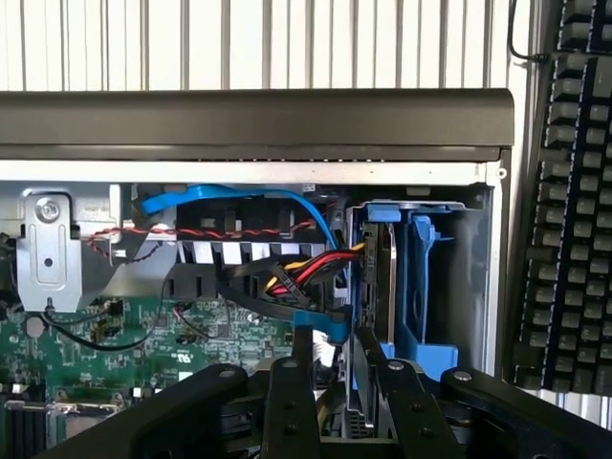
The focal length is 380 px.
Operator: Calculate the distance from pixel (514, 370) to the disk at (386, 279).
Robot: Approx. 21.7 centimeters.
Operator: Find the depth of the keyboard at (574, 191).
Robot: Approx. 31.5 centimeters.
Operator: How far from the camera would you say the disk at (386, 279) is?
Robot: Approx. 20.5 centimeters.
